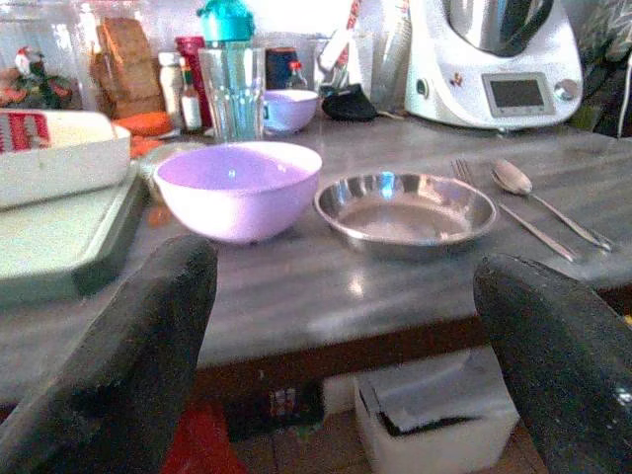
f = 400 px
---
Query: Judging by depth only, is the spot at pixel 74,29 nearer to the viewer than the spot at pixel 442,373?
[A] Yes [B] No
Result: [A] Yes
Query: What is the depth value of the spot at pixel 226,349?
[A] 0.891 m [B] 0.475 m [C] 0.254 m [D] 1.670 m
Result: [C] 0.254 m
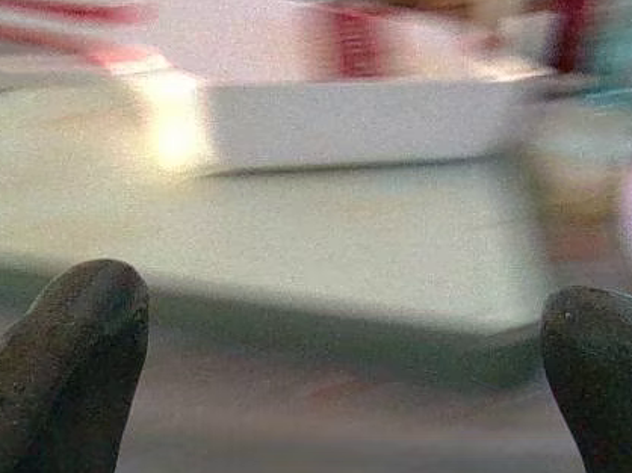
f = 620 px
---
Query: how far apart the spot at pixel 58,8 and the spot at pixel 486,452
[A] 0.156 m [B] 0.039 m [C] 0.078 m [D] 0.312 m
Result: [D] 0.312 m
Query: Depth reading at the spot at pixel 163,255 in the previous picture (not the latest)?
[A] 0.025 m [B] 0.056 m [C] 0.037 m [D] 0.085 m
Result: [D] 0.085 m
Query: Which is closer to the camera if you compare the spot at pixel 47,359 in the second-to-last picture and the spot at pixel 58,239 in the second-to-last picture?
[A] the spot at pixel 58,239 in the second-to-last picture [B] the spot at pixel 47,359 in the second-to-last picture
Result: [B] the spot at pixel 47,359 in the second-to-last picture
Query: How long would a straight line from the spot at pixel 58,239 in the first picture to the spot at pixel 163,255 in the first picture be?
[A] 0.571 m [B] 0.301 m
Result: [B] 0.301 m
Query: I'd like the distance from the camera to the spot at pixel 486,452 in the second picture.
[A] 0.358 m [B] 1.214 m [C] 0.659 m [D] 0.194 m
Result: [D] 0.194 m
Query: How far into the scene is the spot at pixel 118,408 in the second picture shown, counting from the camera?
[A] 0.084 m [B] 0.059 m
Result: [A] 0.084 m
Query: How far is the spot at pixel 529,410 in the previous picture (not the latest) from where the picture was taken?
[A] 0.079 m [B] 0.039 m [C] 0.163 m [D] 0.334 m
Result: [A] 0.079 m
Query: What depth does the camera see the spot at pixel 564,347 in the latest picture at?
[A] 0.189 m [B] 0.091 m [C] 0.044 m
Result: [B] 0.091 m
